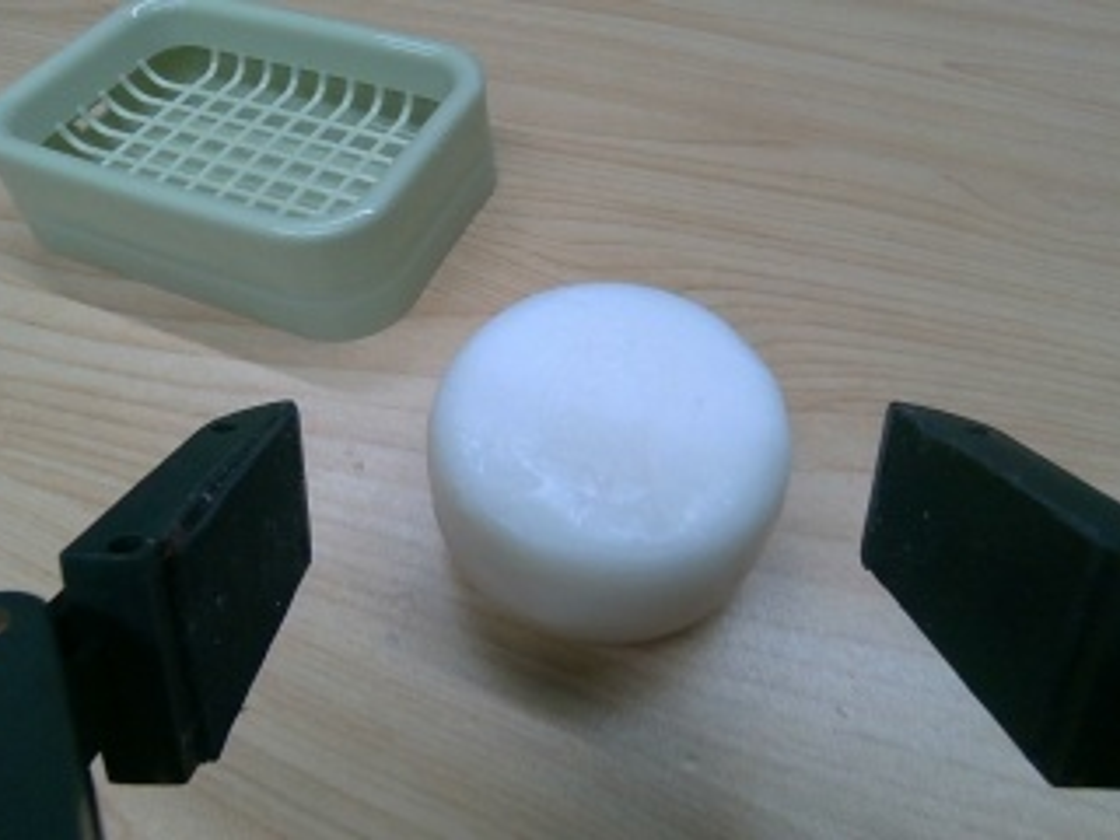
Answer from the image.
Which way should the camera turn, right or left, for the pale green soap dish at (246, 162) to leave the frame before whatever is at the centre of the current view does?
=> Right
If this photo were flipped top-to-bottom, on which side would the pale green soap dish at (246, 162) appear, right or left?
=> Left
